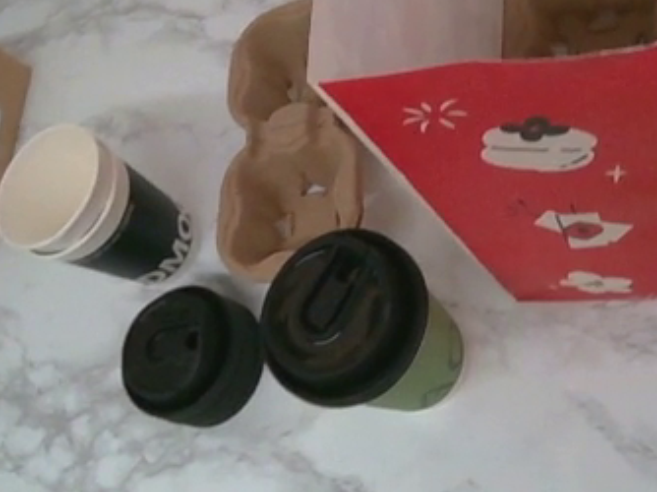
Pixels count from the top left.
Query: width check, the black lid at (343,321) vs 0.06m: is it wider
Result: Yes
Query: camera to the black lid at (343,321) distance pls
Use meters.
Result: 0.362m
